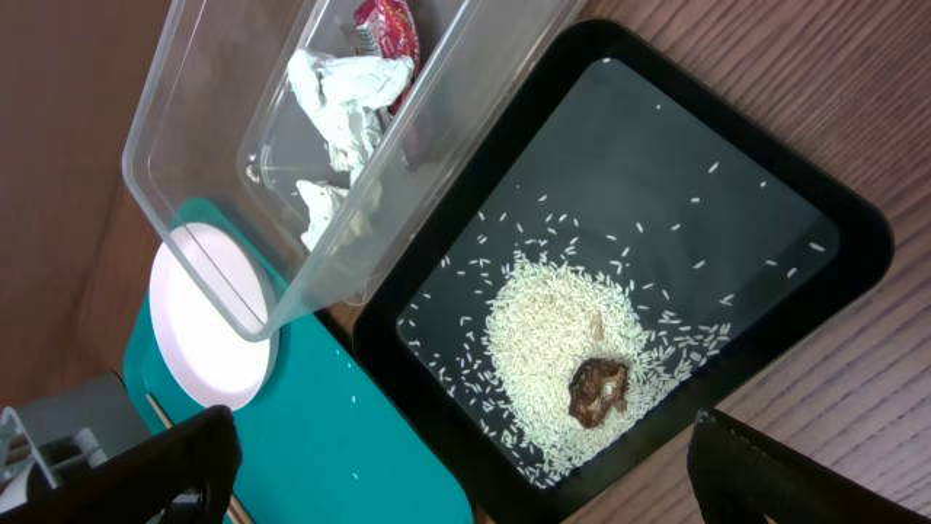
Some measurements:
Operator: My fingers vs the black tray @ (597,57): how far apart, left to right? Answer in millimeters. Return JSON. Positive means right.
Robot: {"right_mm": 78}
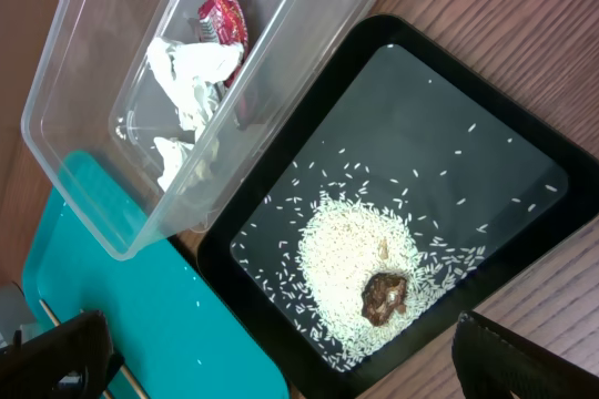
Operator: My fingers vs the black tray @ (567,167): how far apart, left to right? Answer in millimeters. Return JSON. Use signs: + is right.
Robot: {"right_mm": 187}
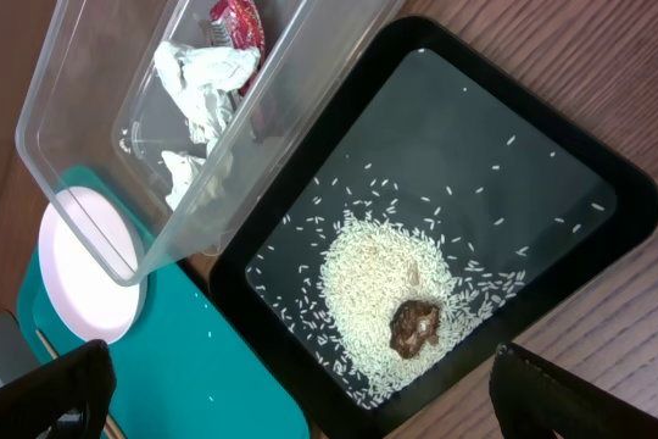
Operator: My fingers vs the black tray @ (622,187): how far apart, left to right? Answer in millimeters. Return JSON. Use signs: + is right.
Robot: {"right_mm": 188}
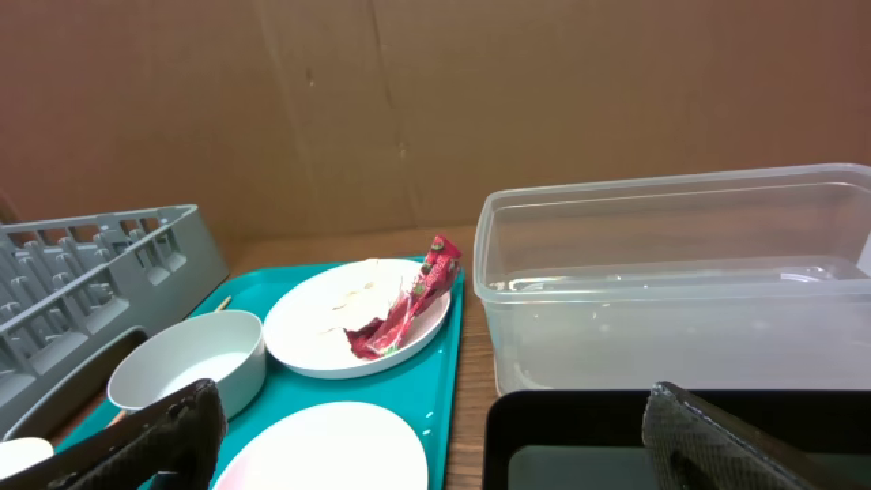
Operator: My fingers vs the black tray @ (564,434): how far apart, left to right? Answer in millimeters. Return JSON. Count right as positive.
Robot: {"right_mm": 85}
